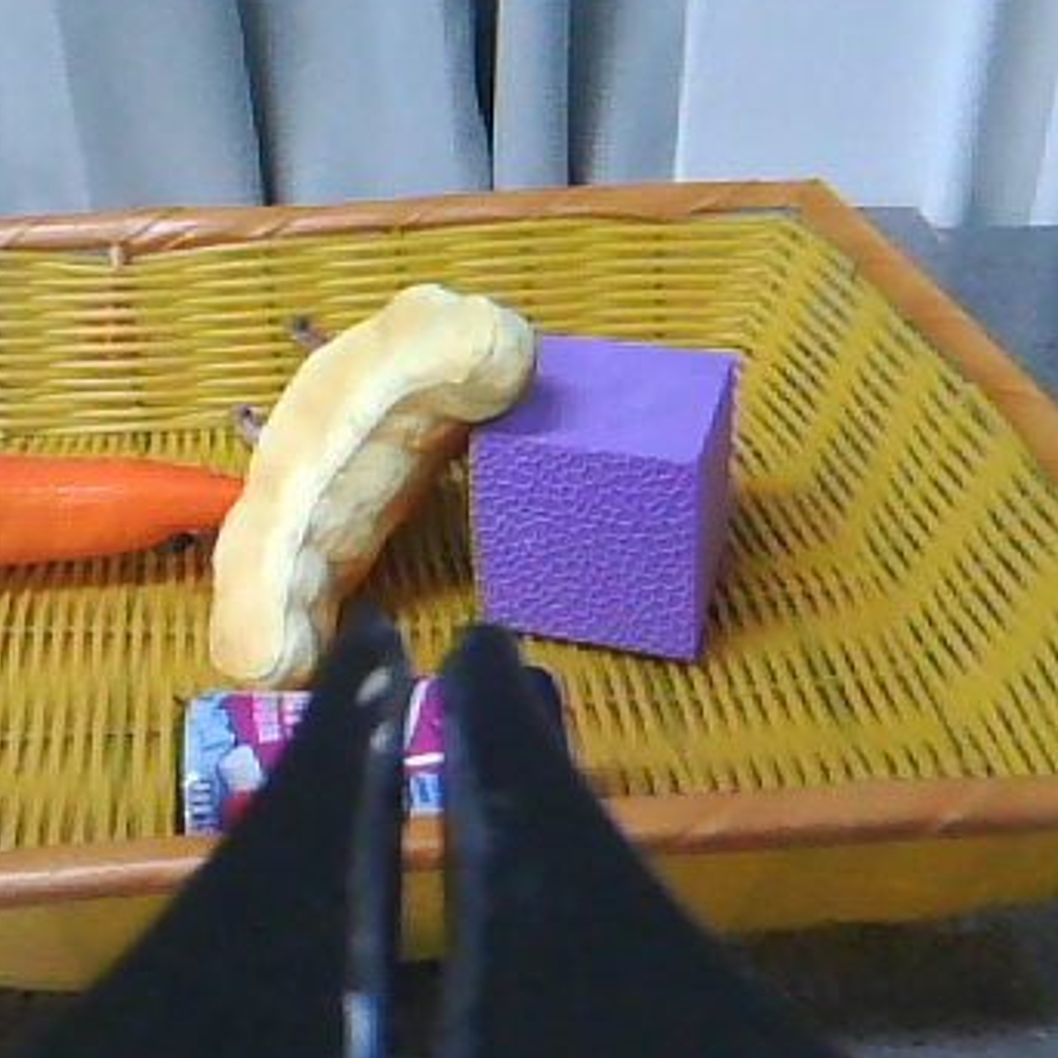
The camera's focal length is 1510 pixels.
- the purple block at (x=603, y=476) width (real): 6.6 cm
